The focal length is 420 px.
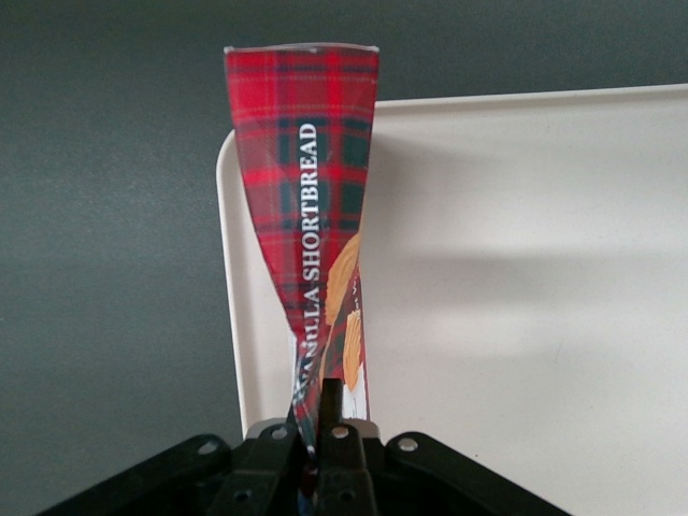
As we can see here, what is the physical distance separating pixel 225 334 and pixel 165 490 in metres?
0.148

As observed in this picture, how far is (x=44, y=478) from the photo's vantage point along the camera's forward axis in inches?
9.63

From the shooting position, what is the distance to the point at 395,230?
234mm

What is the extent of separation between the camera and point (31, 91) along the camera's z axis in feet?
0.724

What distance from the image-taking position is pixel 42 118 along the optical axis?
8.75 inches

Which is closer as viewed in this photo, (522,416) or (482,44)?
(482,44)

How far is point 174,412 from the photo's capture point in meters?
0.243

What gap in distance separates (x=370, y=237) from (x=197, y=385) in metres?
0.132

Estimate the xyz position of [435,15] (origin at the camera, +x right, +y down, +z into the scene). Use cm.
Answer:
(4.8, -13.3, 22.3)

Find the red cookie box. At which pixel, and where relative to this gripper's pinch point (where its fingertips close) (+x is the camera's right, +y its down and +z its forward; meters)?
(309, 204), offset (0.001, -0.069, -0.046)

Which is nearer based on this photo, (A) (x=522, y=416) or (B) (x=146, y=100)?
(B) (x=146, y=100)

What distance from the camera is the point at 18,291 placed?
9.14 inches

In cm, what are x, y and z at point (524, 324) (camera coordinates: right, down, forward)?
(10.3, 3.5, 24.2)

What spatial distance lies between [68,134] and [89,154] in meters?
0.015

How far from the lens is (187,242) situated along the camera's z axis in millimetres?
232

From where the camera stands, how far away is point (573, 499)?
255 mm

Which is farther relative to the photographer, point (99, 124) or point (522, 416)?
point (522, 416)
